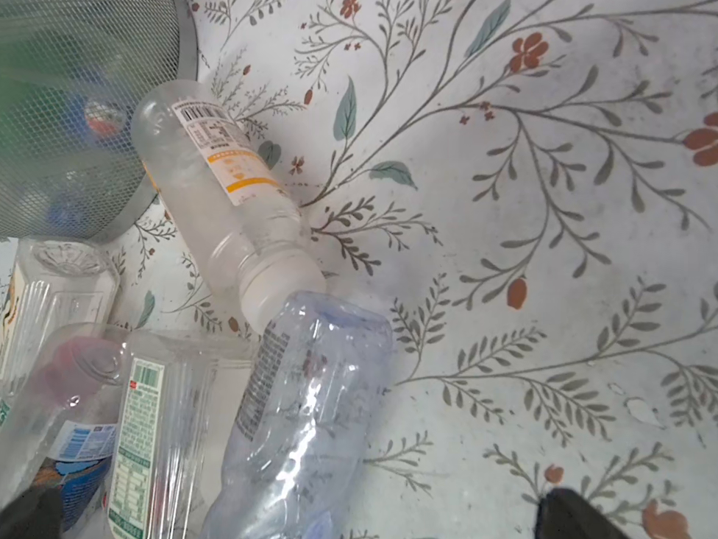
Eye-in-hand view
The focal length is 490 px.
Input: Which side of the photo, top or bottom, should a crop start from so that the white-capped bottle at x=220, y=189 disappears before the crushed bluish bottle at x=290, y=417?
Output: top
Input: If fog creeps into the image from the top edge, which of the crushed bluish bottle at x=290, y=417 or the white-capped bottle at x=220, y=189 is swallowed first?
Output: the white-capped bottle
